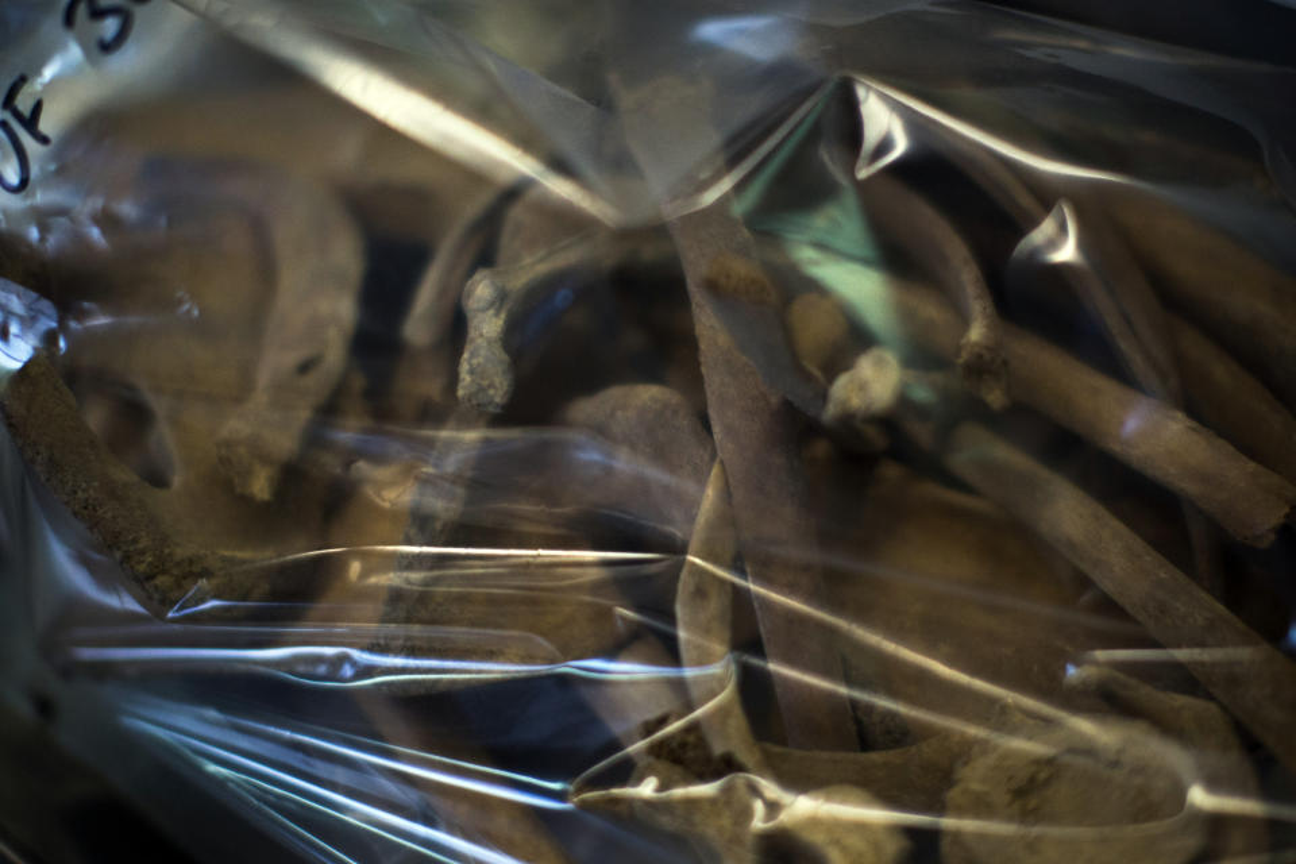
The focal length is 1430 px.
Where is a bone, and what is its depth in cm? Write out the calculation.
Pixel: (751, 429)
Endpoints: (664, 84), (826, 748)
Apparent span = √((826 − 664)² + (748 − 84)²) = 683 px
Physical span ≈ 19.0 cm
Distance from the camera = focal length × physical span ÷ apparent span = 1430 × 19.0 ÷ 683 = 39.8 cm
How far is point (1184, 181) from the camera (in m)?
0.46
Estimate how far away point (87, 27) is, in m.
0.51
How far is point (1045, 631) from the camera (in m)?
0.39
